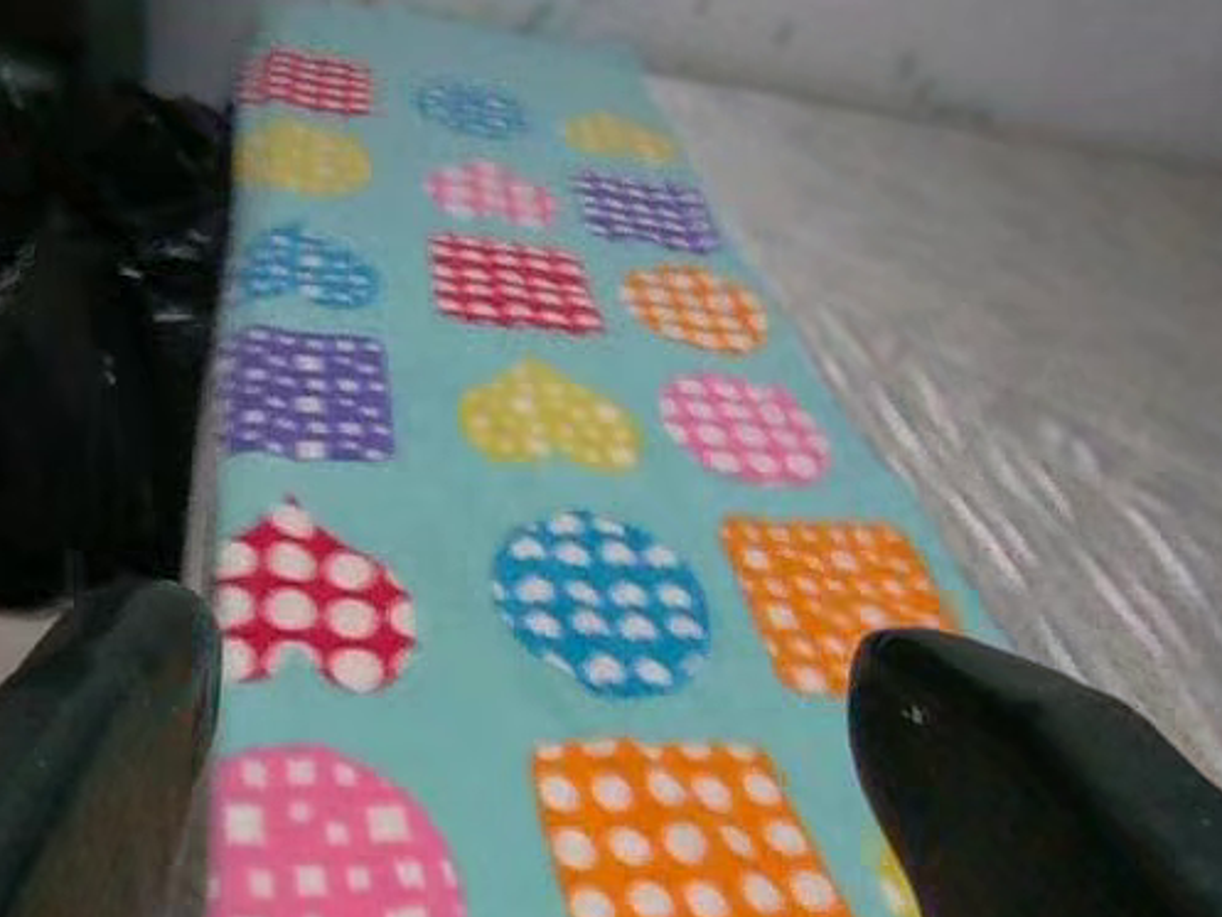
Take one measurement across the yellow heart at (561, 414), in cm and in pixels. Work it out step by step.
True span: about 12.5 cm
Opposite edges: (460, 405), (634, 421)
Span in pixels = sqrt((634 - 460)^2 + (421 - 405)^2) = 175 px
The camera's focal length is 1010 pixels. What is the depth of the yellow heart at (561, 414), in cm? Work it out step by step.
Distance from the camera = focal length * true span / span in pixels = 1010 * 12.5 / 175 = 72.1 cm
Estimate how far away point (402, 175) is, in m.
0.91
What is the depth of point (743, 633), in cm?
57.9
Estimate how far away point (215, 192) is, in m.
0.88
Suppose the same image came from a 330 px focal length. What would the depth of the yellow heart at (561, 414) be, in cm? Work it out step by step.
Distance from the camera = focal length * true span / span in pixels = 330 * 12.5 / 175 = 23.6 cm
